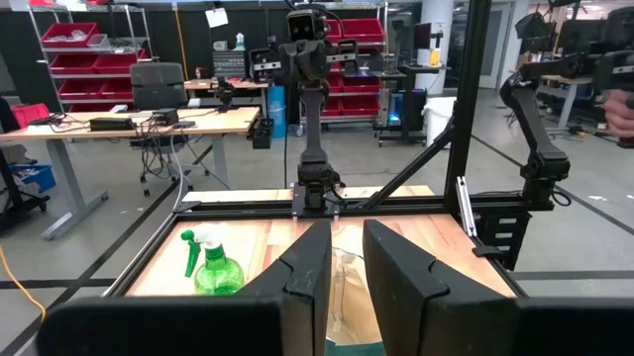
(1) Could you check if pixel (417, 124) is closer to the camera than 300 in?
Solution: Yes.
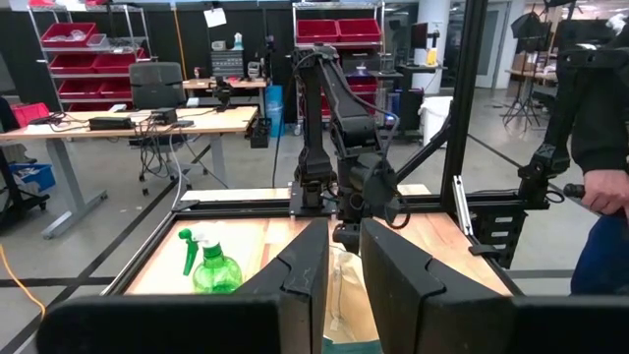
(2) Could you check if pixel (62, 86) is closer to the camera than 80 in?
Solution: No.
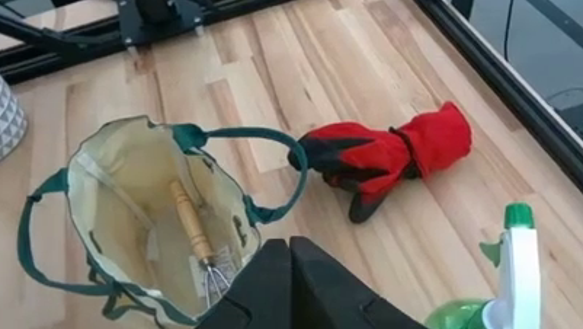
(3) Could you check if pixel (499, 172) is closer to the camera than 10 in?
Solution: No.
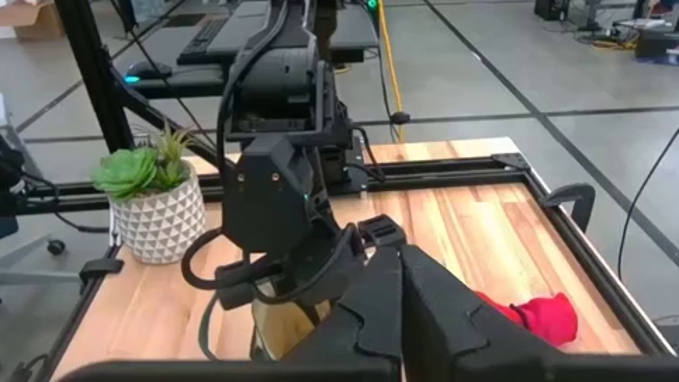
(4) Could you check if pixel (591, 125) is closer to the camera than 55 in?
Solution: No.
